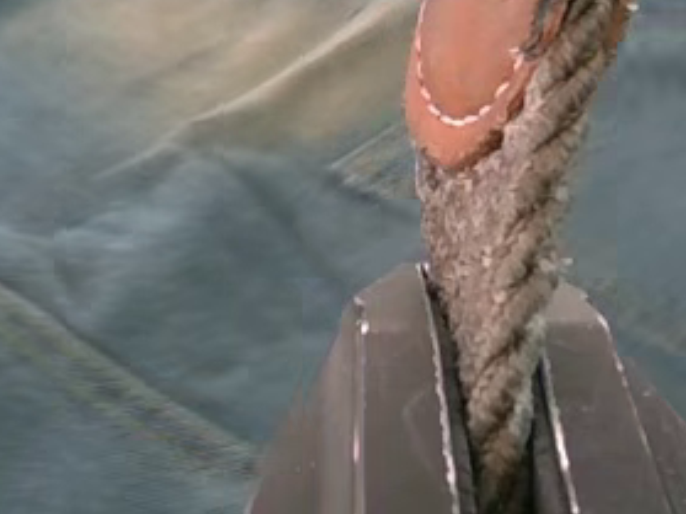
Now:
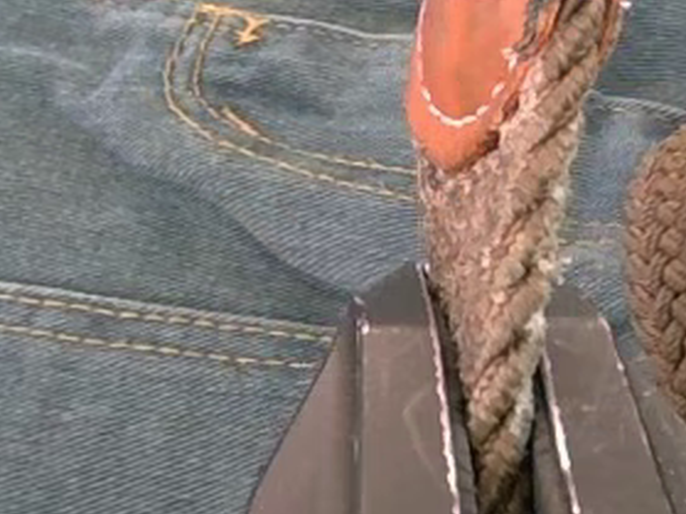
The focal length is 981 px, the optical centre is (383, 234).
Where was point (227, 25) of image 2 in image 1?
out of view
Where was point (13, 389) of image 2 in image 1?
out of view
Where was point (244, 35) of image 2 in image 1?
out of view
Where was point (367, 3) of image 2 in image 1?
hidden
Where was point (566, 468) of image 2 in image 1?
on the gripper
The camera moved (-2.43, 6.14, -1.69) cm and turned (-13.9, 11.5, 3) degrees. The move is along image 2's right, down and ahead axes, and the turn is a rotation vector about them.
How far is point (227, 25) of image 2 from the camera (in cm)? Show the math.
Match in image 1: out of view, so can't triangulate
Estimated depth ≈ 21.7 cm
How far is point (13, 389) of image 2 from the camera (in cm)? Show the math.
Match in image 1: out of view, so can't triangulate
Estimated depth ≈ 17.1 cm
